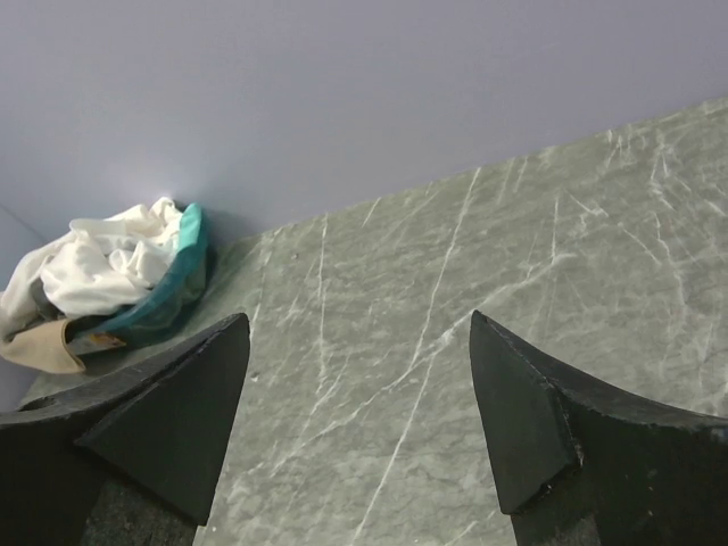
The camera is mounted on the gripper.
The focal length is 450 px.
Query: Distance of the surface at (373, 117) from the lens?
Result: approx. 0.584 metres
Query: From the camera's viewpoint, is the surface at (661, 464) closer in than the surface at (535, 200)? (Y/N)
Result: Y
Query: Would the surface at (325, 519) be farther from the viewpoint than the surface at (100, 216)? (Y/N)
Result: N
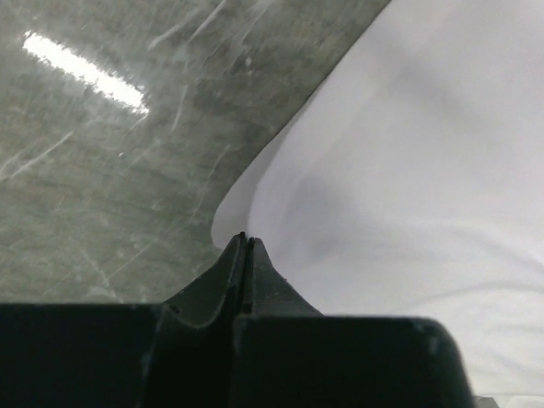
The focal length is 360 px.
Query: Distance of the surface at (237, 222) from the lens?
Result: approx. 0.186 metres
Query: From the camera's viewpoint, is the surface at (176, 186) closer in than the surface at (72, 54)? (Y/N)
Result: N
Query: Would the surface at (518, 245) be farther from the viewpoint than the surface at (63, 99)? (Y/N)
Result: Y
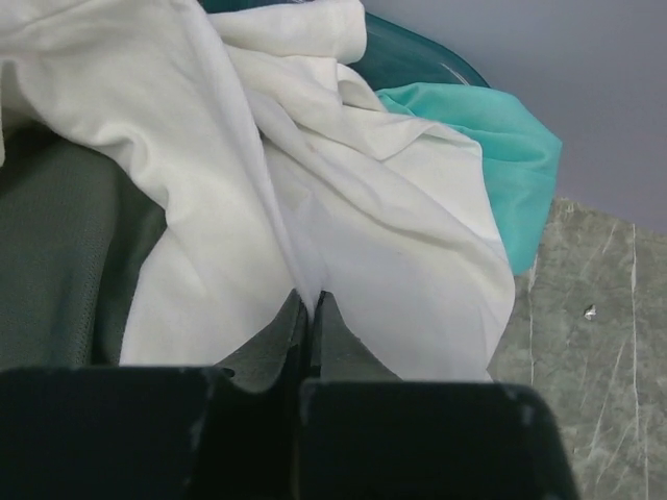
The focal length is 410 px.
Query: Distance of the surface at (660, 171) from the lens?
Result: approx. 0.291 metres
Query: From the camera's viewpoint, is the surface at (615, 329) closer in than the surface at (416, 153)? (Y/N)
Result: N
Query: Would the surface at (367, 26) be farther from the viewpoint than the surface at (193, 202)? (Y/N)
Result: Y
